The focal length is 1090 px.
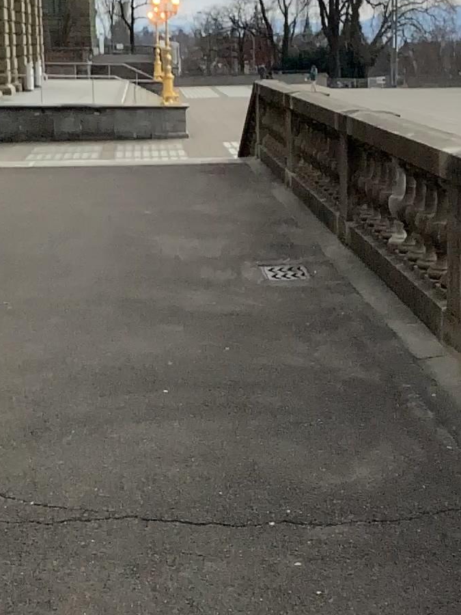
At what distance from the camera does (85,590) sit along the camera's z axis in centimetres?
329

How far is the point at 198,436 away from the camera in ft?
14.7

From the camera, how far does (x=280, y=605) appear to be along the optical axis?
3209 mm

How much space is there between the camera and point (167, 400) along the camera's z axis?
489 centimetres

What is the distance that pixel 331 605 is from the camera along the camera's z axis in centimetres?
321

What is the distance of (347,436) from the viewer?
4516 millimetres

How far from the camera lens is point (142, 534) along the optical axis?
11.9ft
